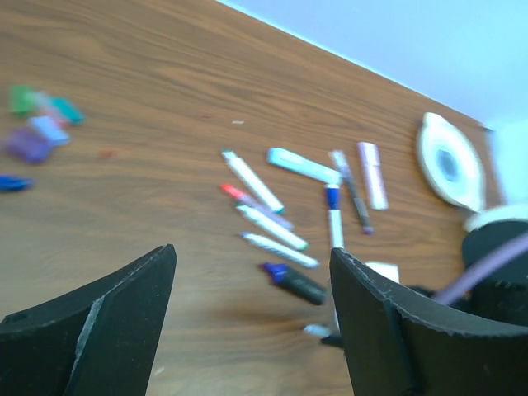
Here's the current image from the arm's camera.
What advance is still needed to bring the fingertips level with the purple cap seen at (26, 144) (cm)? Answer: The approach-axis offset between the TCP and the purple cap seen at (26, 144) is 15.7 cm.
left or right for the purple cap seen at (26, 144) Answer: Horizontally, the purple cap seen at (26, 144) is offset from the gripper to the left.
